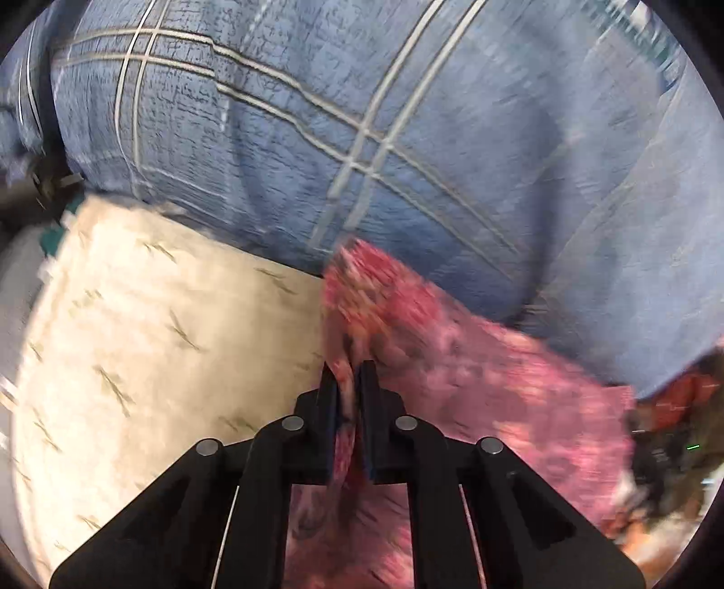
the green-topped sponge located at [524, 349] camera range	Not in frame.
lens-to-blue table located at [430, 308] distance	No blue table in view.
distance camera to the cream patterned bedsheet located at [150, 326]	0.101 m.
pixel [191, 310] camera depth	0.114 m.
